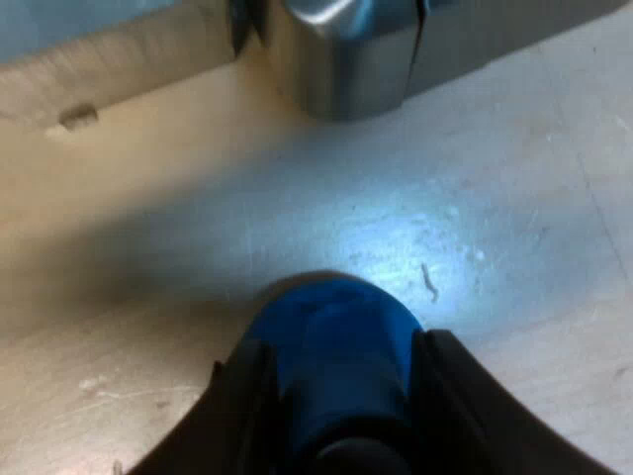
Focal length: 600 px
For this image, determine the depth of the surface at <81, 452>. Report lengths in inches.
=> About 6.0 in.
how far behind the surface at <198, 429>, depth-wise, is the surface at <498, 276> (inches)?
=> About 3.1 in.
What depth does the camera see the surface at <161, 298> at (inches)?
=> About 6.0 in.
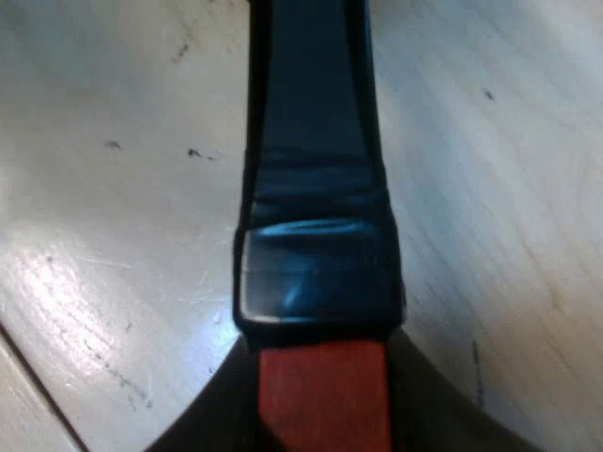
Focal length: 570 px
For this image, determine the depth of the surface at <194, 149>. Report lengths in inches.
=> About 7.7 in.
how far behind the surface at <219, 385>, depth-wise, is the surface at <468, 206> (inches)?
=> About 4.1 in.
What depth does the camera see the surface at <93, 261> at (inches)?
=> About 7.3 in.
